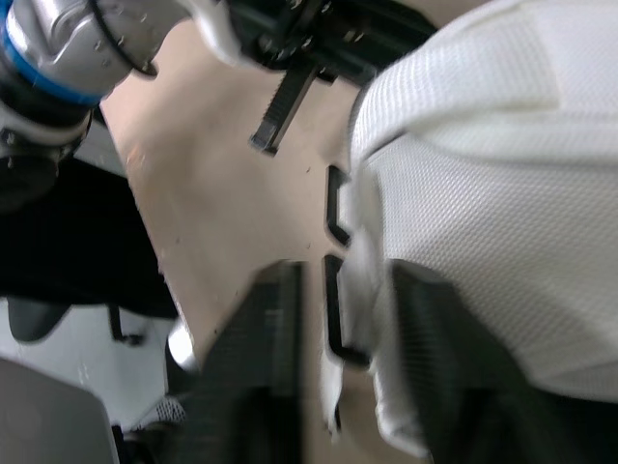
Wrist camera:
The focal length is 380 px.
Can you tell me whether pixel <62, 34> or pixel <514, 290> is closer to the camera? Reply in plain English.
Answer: That would be pixel <514, 290>.
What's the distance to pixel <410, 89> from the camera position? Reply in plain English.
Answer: It's about 95 millimetres away.
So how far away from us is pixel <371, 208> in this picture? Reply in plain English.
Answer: Somewhere near 107 millimetres.
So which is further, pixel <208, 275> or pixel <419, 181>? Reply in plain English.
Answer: Pixel <208, 275> sits farther back.
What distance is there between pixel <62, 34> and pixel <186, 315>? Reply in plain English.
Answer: I'd say 164 millimetres.
